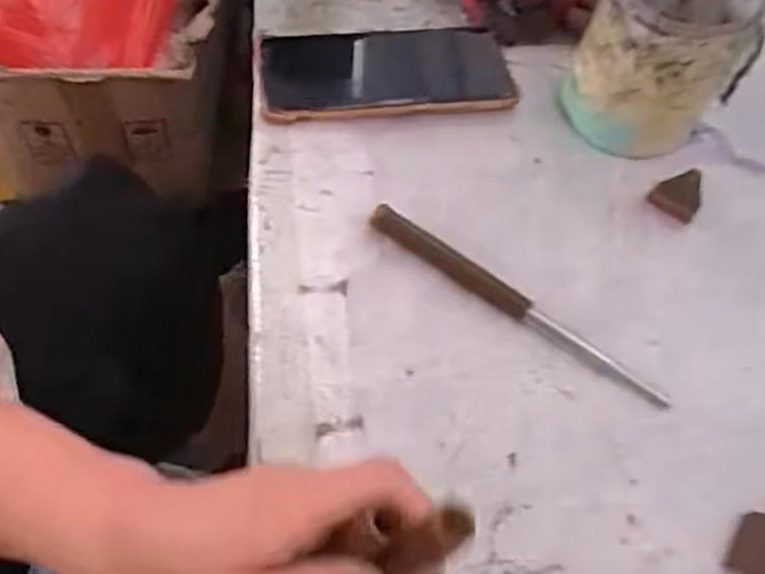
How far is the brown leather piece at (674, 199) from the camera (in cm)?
42.6
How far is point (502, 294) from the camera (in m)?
0.377
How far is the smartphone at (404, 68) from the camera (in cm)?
47.7
